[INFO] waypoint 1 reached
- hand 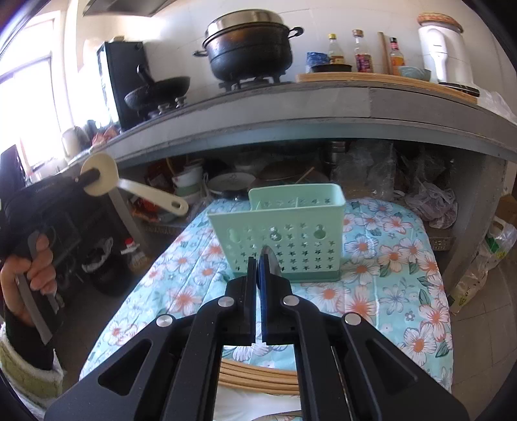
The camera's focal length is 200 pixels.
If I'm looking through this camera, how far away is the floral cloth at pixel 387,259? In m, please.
About 0.280 m
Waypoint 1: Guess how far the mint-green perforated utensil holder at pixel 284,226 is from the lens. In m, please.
About 0.253 m
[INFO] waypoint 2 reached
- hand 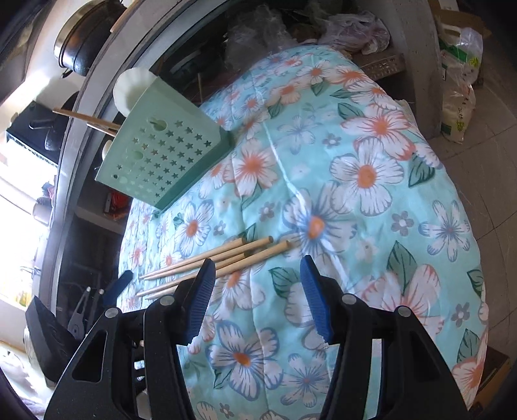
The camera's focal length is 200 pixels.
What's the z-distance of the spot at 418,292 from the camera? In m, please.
About 0.090 m
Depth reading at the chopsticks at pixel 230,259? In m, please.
About 0.177 m
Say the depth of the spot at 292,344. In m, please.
About 0.123 m
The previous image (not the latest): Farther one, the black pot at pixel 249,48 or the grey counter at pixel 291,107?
The black pot
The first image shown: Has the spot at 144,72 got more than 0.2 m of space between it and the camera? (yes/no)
Yes
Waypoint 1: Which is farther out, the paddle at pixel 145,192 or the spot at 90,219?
The spot at 90,219
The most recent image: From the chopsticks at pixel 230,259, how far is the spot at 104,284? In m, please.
About 1.403 m
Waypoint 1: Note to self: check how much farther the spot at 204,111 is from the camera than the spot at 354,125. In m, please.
About 0.049 m
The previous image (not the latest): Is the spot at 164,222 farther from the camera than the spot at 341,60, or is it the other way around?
The spot at 164,222
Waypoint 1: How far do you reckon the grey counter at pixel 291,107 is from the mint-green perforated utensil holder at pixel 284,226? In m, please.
About 0.221 m
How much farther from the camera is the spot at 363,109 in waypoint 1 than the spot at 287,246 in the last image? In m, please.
0.120 m
